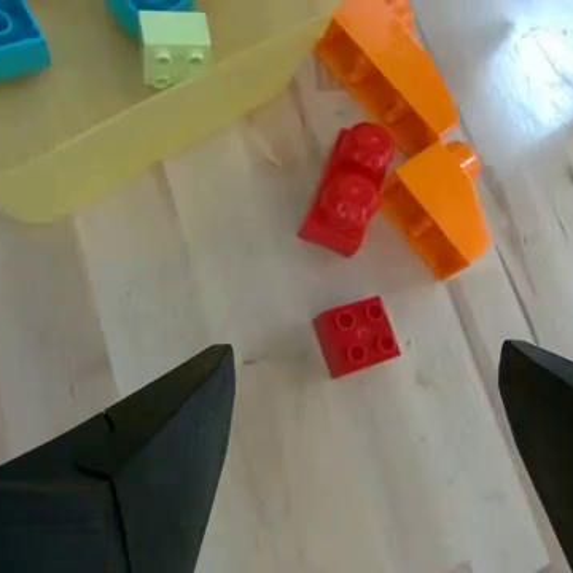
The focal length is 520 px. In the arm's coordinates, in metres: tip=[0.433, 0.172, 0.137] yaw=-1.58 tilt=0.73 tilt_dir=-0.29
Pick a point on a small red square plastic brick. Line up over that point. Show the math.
Small red square plastic brick: pixel (355, 335)
Where the gripper would land: (279, 421)
Gap right in the picture: about 0.033 m
Gap up in the picture: about 0.039 m
Picture right, in the arm's axes = (cos(yaw), sin(yaw)) = (cos(-1.58), sin(-1.58)) = (-0.009, -1.000)
Picture up, in the arm's axes = (-sin(yaw), cos(yaw)) = (1.000, -0.009)
Move = gap right * picture right + gap up * picture up = 0.033 * (-0.009, -1.000) + 0.039 * (1.000, -0.009) = (0.039, -0.033) m
Target = tip + move = (0.433, 0.172) + (0.039, -0.033) = (0.472, 0.139) m
Length of the move = sqrt(0.039^2 + (-0.033)^2) = 0.051 m
Lined up to begin with (within 0.02 m)? 0.051 >= 0.02, so no
